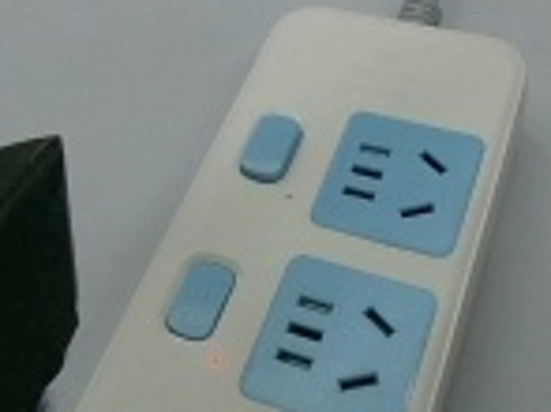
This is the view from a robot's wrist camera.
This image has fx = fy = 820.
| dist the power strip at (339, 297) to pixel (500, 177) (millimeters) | 50 |
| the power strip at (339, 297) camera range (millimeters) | 181 |
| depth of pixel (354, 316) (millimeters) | 178 |
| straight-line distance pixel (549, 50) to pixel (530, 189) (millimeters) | 51 |
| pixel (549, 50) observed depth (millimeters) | 244 |
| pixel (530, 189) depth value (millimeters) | 221 |
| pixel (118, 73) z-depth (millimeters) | 266 |
